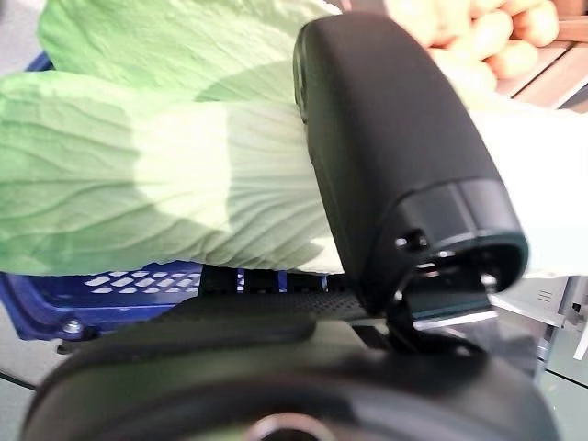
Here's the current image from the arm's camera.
The estimated depth of point (22, 287) from the camera is 22.0 centimeters.
Point (29, 302) lies at roughly 22.4 centimeters from the camera.
The segment joining point (523, 295) and point (29, 302) has a length of 151.7 centimeters.
From the lens, point (29, 27) is about 42.6 centimeters away.
